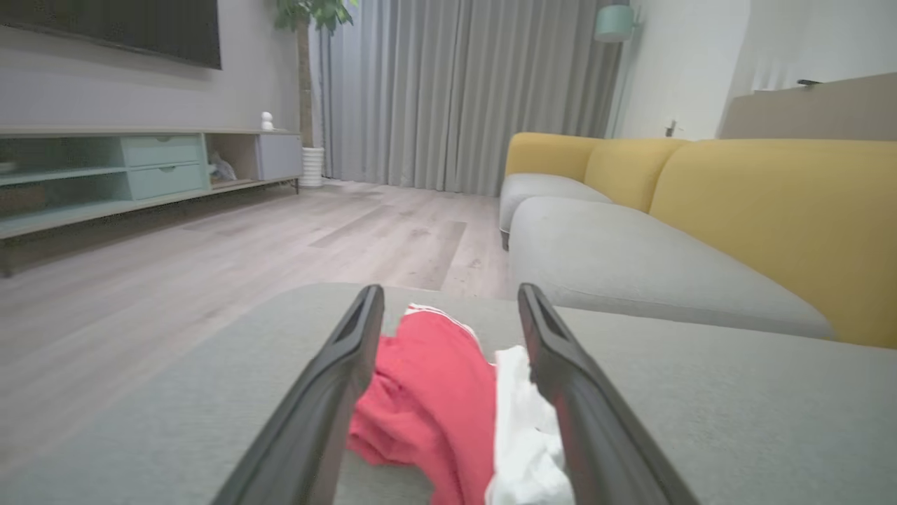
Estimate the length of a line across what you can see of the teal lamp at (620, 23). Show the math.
Physical size ≈ 28.5 cm
Edges: (596, 23), (634, 23)
Size in pixels = 634 - 596 = 38 px
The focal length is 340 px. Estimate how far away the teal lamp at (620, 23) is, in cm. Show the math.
Distance = focal length × physical size / size in pixels = 340 × 28.5 / 38 = 255.0 cm
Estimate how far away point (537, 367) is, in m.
0.086
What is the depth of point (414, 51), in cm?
331.8
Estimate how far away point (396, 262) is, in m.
1.582
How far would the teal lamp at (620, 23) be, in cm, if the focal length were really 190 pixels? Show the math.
Distance = focal length × physical size / size in pixels = 190 × 28.5 / 38 = 142.5 cm
